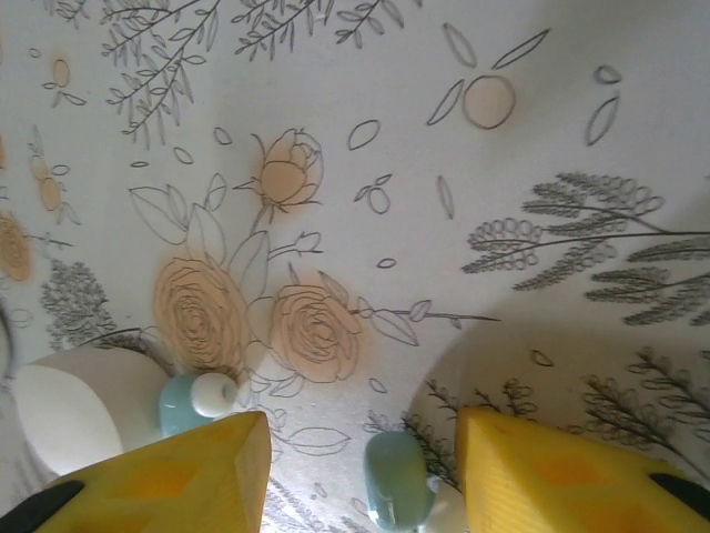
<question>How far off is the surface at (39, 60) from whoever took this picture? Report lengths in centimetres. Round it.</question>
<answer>14</answer>
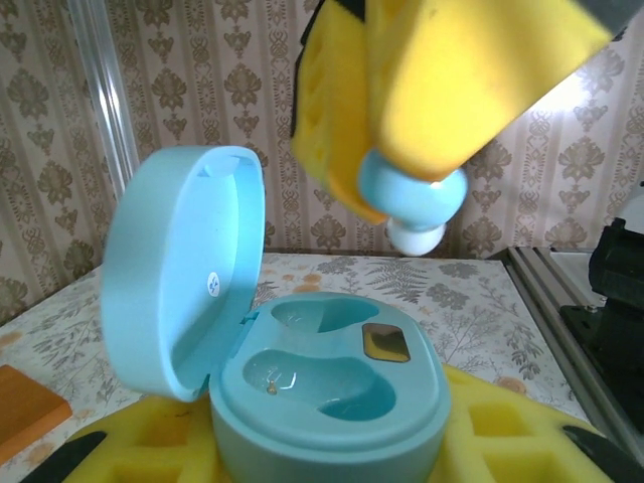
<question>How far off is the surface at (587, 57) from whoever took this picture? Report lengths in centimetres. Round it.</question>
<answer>6</answer>
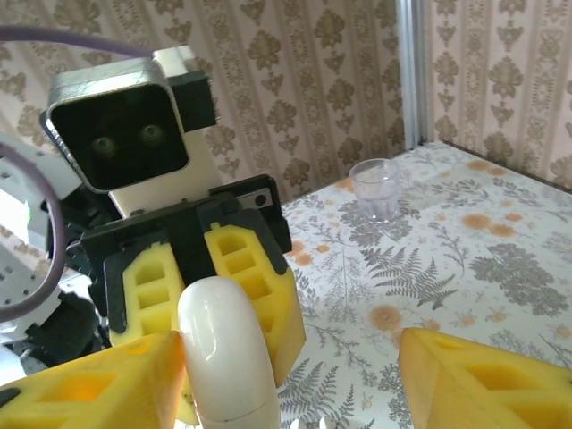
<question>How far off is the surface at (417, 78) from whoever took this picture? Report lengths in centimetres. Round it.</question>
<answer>78</answer>
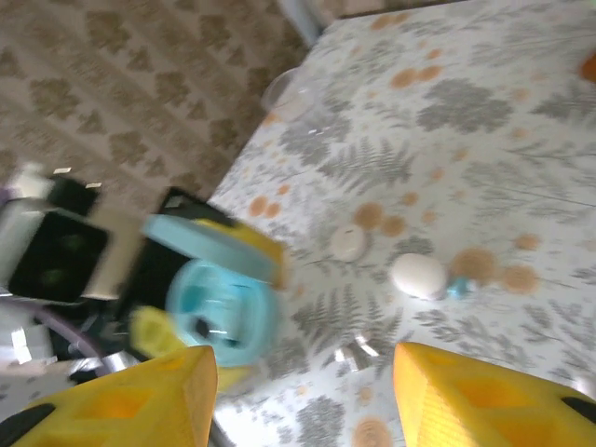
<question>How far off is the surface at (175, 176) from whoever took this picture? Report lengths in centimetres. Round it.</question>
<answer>74</answer>
